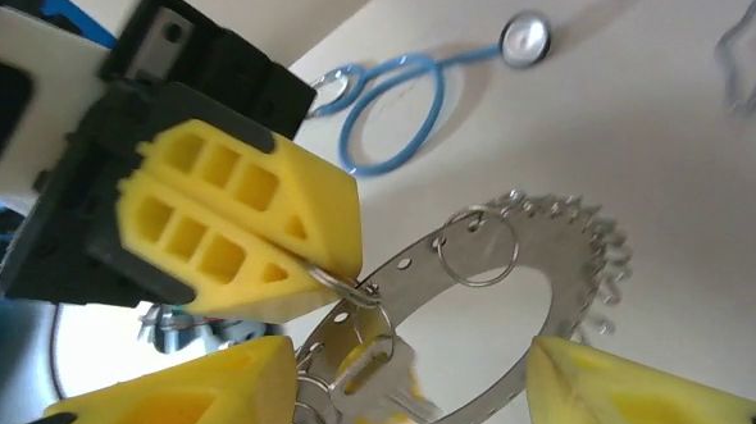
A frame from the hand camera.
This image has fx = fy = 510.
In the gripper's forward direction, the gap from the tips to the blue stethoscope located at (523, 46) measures fourteen inches.
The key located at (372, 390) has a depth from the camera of six inches.
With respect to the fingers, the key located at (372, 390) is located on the left.
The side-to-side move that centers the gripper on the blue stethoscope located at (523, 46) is four inches right.
